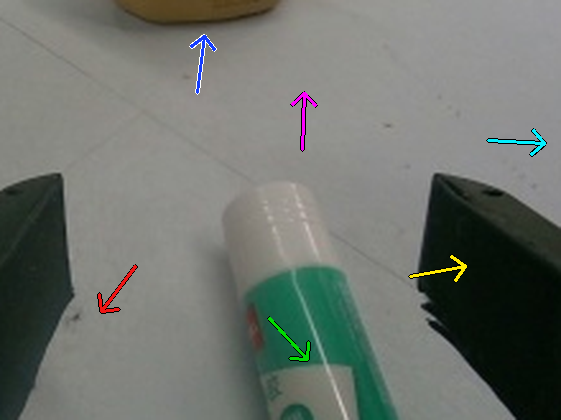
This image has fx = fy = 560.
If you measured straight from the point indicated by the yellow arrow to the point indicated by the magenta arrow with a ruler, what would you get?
Around 12.2 cm.
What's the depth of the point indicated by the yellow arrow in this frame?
Around 9.2 cm.
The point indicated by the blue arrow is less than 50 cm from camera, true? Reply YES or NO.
YES.
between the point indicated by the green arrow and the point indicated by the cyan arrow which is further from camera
The point indicated by the cyan arrow.
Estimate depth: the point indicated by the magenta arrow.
Around 20.2 cm.
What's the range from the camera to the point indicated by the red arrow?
Around 14.3 cm.
